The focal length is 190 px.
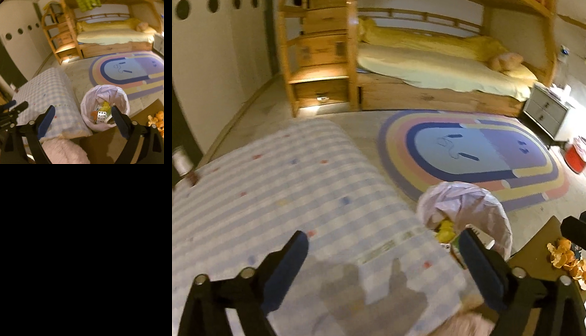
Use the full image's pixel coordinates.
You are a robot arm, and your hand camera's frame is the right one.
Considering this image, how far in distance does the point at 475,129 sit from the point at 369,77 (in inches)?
32.33

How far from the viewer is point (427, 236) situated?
24.8 cm

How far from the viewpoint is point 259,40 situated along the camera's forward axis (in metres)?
1.51

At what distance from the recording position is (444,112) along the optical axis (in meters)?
1.41

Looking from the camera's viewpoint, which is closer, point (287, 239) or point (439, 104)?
point (287, 239)

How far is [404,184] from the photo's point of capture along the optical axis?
2.856 ft

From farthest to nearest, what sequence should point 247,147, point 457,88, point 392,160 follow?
point 457,88 > point 392,160 > point 247,147

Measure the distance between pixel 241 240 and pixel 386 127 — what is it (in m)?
1.08

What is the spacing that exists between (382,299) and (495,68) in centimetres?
223.7

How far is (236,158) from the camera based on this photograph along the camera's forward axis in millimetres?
342

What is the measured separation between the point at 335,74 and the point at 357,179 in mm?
1144

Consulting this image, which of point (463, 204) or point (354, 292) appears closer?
point (354, 292)

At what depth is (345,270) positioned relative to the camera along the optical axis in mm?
200

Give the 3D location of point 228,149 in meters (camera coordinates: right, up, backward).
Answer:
(-1.064, 0.147, -1.059)

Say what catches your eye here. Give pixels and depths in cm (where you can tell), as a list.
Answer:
- red bin (576, 158)
- grey nightstand (544, 112)
- pale pink bag (487, 216): 48.2 cm
- checked cushion (284, 207): 26.1 cm
- can (179, 162)

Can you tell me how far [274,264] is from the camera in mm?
72

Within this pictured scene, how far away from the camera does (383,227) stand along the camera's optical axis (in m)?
0.24

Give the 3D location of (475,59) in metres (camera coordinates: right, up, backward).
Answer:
(1.167, 1.367, -1.895)
